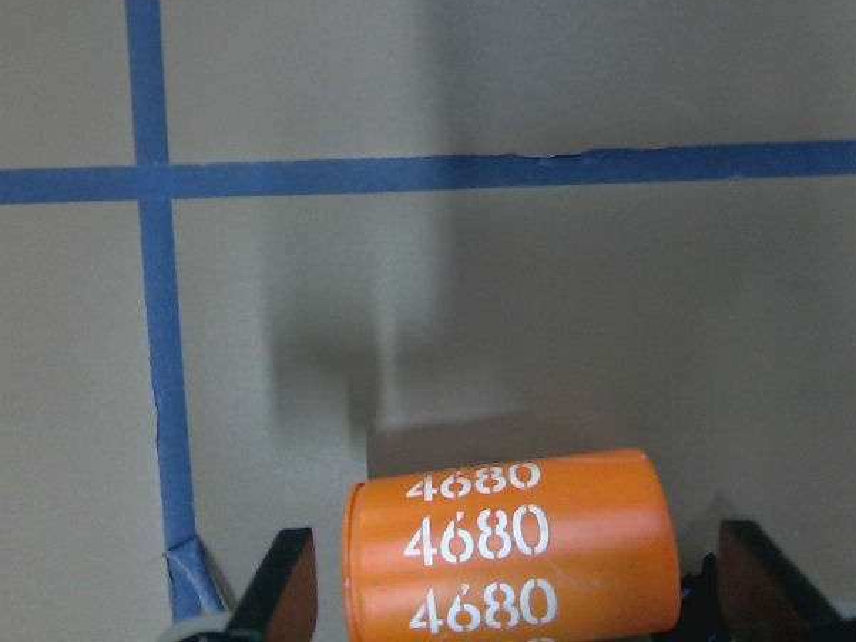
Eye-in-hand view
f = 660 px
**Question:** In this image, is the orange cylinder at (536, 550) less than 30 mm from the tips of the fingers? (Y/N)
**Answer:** Y

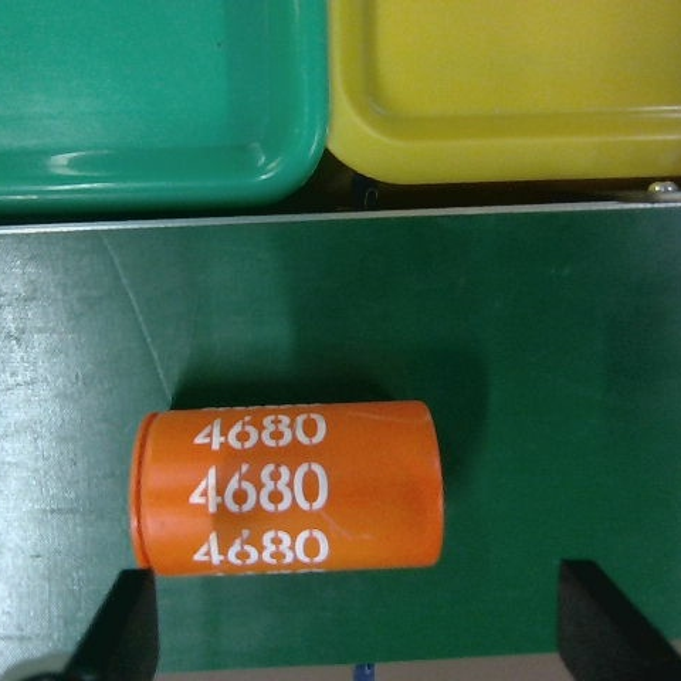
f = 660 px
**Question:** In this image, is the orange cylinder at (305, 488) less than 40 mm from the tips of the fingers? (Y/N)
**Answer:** Y

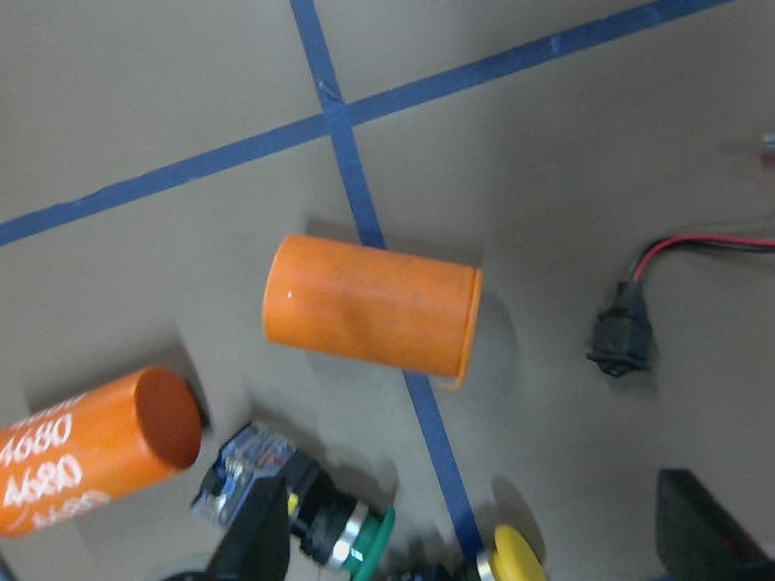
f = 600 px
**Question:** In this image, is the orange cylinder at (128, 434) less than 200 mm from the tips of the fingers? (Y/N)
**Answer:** Y

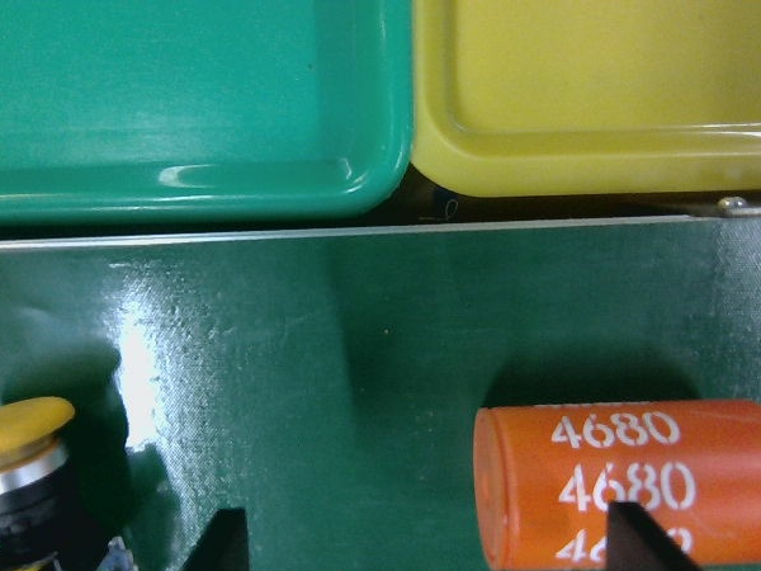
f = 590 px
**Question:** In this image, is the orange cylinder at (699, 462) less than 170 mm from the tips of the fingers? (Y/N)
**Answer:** Y

